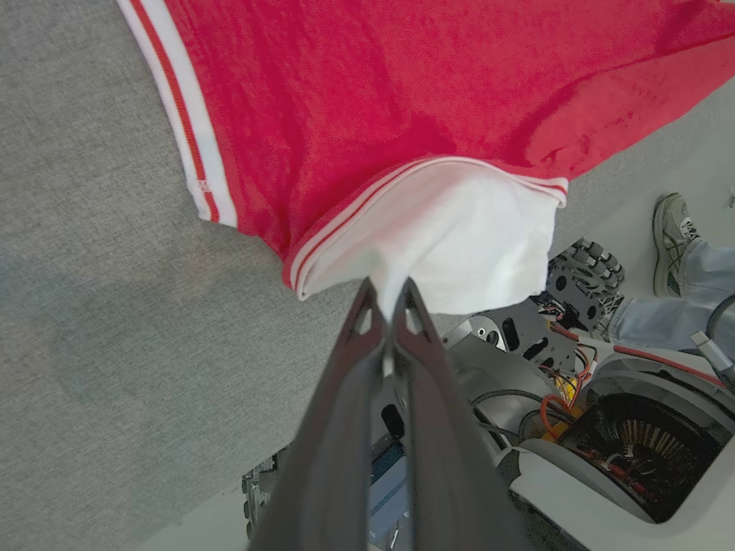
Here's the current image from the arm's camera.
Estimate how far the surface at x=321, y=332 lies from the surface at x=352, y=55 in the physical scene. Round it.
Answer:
about 0.15 m
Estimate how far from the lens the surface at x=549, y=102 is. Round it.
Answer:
about 0.24 m
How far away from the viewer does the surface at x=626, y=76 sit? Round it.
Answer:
about 0.26 m
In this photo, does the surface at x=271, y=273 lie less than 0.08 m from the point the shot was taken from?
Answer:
nope
